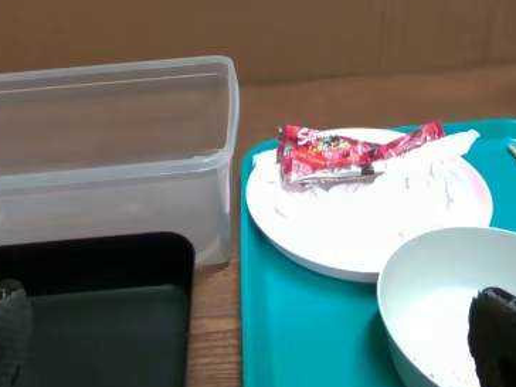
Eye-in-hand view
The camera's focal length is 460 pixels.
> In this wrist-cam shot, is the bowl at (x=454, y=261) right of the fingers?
Yep
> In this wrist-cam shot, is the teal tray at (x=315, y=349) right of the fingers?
Yep
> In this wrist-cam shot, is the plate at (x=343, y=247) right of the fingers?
Yep
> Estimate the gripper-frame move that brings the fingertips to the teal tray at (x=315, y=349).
Right 1.5 inches, down 6.1 inches and forward 4.6 inches
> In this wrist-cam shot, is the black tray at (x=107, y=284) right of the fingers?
Nope
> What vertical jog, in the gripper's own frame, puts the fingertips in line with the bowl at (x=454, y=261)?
Down 4.5 inches
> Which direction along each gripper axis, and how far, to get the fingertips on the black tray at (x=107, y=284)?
Left 3.9 inches, down 6.0 inches and forward 6.6 inches
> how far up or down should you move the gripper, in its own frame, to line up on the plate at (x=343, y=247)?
Down 5.2 inches
